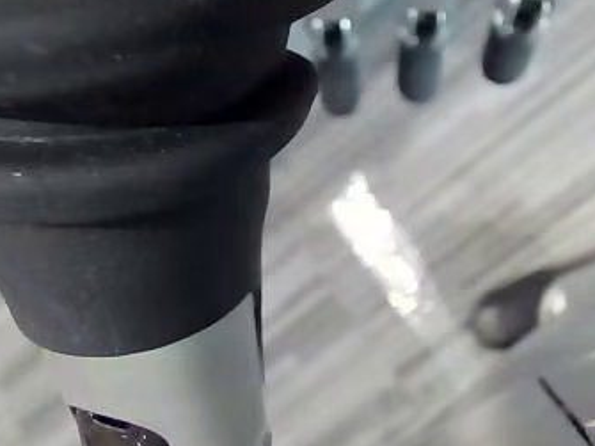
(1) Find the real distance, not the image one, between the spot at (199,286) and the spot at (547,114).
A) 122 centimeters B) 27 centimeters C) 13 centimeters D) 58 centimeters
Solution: D)
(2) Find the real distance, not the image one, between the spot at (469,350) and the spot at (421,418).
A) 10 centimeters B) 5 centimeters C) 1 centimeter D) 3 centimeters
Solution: A)
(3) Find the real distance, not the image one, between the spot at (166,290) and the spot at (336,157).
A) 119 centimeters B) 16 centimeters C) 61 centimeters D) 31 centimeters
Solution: C)
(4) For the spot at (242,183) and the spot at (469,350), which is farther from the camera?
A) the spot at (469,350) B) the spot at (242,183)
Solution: A)
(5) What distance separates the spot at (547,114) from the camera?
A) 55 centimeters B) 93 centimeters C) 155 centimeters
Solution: A)
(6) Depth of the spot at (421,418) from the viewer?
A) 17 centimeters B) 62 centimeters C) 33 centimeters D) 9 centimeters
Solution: B)
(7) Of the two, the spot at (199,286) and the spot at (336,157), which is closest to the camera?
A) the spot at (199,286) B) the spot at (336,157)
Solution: A)
